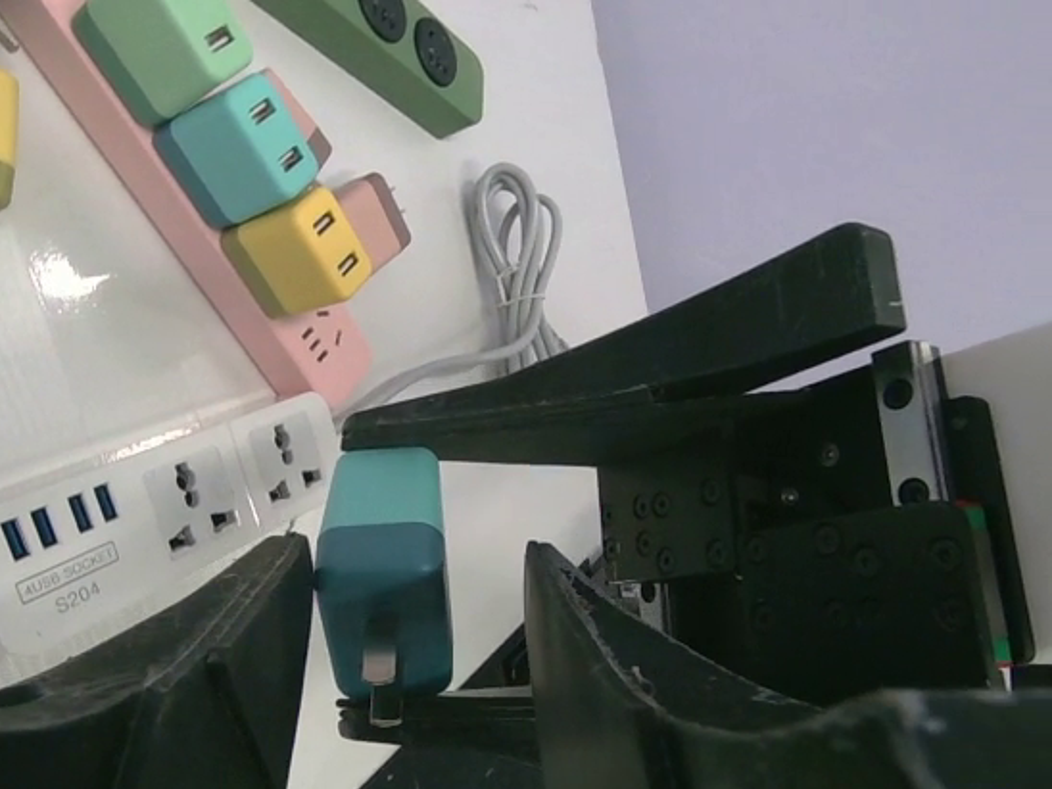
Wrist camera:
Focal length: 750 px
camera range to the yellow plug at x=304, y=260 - 11 inches
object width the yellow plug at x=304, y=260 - 2 inches
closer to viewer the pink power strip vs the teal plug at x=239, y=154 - the teal plug
